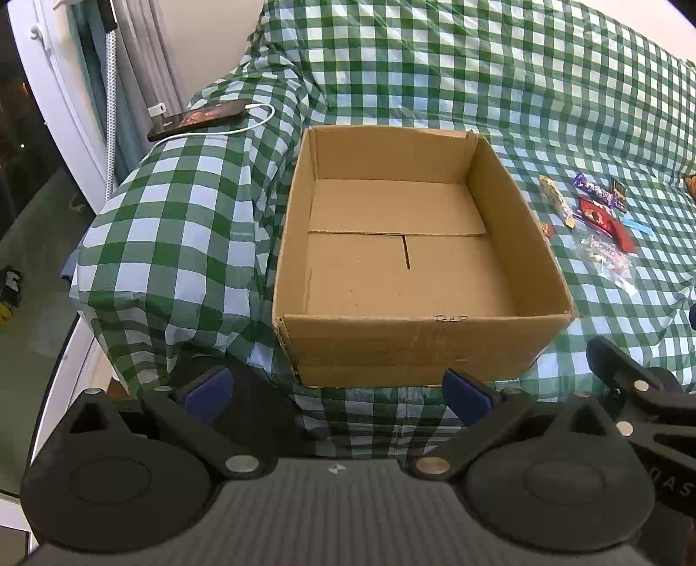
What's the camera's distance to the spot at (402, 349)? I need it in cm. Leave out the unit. 28.7
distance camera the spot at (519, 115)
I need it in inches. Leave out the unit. 24.4
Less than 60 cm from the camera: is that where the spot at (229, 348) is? Yes.
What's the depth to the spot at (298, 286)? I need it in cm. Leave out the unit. 35.5
